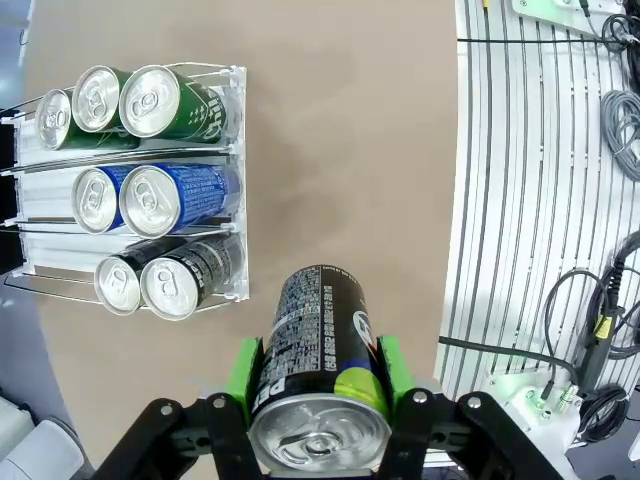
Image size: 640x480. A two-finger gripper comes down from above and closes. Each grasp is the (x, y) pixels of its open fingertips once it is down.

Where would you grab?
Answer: [[133, 240], [146, 309]]

